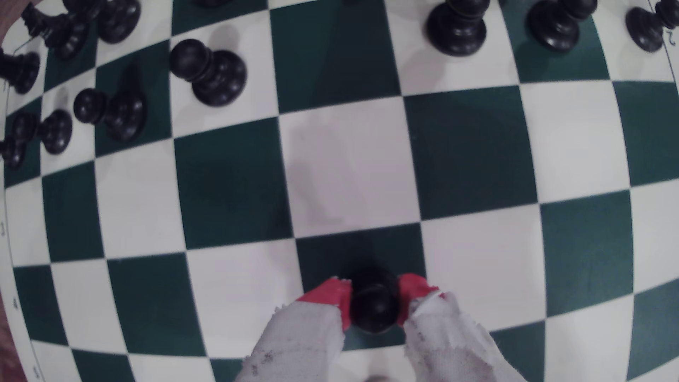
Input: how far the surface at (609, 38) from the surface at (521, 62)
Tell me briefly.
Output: Around 41 millimetres.
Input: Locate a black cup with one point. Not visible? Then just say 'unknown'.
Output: unknown
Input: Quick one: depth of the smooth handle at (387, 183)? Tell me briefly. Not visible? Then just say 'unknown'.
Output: unknown
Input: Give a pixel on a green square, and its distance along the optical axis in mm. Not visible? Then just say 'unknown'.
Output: (323, 257), 128 millimetres
